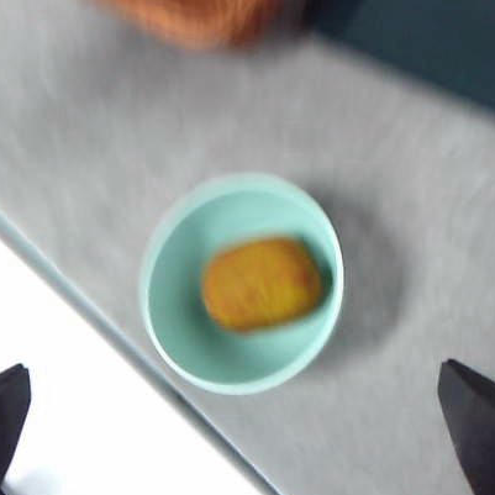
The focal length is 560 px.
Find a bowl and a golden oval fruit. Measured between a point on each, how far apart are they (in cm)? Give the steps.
Bowl: at (182, 333), depth ≈ 32.8 cm
Golden oval fruit: at (262, 282), depth ≈ 30.6 cm
Gap across the image ≈ 5.6 cm
Depth gap = 32.8 − 30.6 = 2.2 cm
Distance = √(gap across the image² + depth gap²) = √(5.6² + 2.2²) = 6.0 cm
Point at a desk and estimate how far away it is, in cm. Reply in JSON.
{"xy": [472, 259], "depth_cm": 30.9}
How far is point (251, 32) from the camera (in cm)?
38.5
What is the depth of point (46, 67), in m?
0.49
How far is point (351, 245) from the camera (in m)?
0.34
